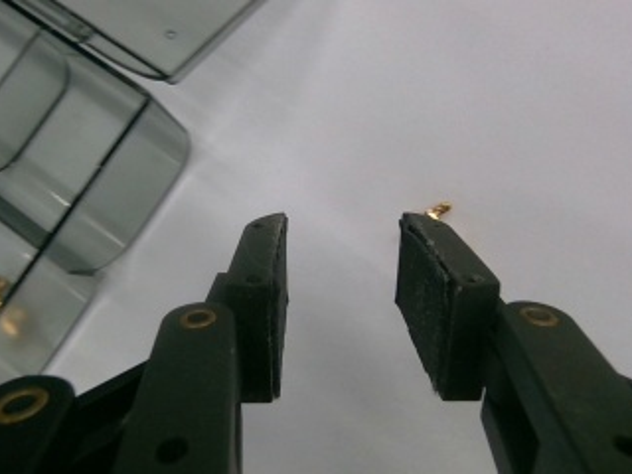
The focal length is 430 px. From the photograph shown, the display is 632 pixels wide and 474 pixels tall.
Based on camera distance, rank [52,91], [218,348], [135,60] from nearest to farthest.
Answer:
[218,348] → [135,60] → [52,91]

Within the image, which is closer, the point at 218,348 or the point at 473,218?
the point at 218,348

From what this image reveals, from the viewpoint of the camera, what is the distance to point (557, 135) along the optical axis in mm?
156

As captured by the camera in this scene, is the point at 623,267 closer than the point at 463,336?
No

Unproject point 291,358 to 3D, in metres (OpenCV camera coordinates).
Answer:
(-0.009, 0.044, 0.156)

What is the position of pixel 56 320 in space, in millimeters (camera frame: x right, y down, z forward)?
(-98, 32, 161)

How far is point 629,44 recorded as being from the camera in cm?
15.7

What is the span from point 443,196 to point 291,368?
0.275 ft

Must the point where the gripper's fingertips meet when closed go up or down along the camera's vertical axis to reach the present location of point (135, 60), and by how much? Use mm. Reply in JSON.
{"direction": "up", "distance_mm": 58}

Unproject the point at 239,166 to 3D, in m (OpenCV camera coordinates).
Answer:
(-0.029, -0.027, 0.165)

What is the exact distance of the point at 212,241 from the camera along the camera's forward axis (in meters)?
0.163

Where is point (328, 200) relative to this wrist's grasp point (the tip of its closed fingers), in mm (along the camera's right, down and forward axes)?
(-5, -20, 49)

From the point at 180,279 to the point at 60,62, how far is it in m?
0.101

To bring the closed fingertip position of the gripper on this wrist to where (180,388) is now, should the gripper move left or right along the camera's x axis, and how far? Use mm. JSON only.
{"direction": "left", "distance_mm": 27}

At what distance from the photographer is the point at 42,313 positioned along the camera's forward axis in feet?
0.531

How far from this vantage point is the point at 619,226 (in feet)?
0.496

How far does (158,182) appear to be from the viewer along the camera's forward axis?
164mm

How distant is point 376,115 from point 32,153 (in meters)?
0.135

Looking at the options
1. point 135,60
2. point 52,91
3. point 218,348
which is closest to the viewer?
point 218,348

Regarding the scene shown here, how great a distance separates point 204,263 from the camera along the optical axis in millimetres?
162

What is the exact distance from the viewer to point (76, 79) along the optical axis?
0.171 meters

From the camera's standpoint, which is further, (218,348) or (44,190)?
(44,190)

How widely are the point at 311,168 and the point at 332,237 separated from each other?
0.028 metres

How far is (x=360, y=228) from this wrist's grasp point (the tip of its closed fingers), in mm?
48

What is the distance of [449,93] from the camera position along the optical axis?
161mm

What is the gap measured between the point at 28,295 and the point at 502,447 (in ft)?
0.555

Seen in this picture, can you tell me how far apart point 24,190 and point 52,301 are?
4.5 cm
